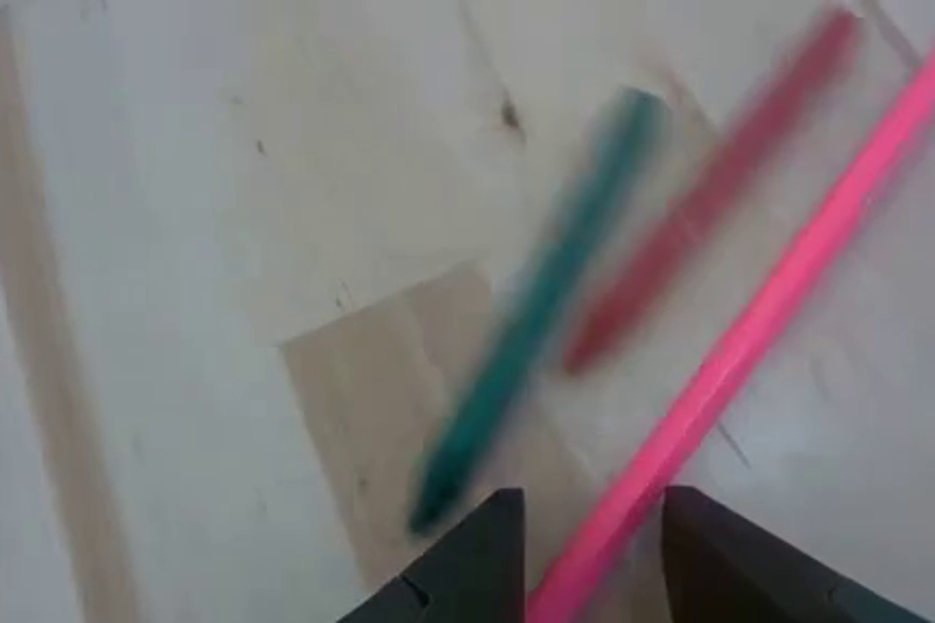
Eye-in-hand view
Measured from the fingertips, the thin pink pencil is 9 millimetres away.
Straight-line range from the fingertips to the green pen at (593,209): 56 millimetres.
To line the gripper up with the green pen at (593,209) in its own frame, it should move 1 millimetre right and 43 millimetres up.
